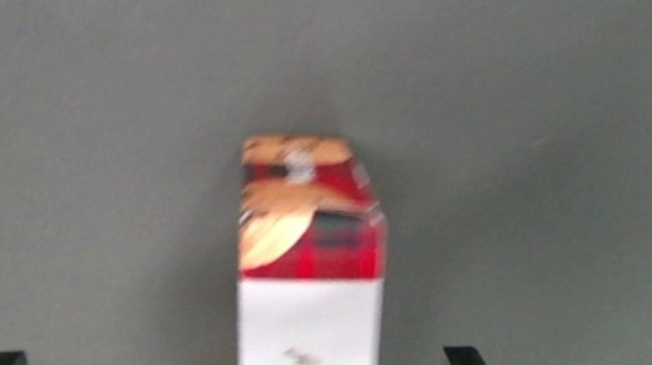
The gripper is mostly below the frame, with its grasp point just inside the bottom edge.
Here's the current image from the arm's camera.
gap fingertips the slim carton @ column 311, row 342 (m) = 0.053
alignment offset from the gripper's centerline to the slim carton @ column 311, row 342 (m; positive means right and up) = (0.021, -0.020)
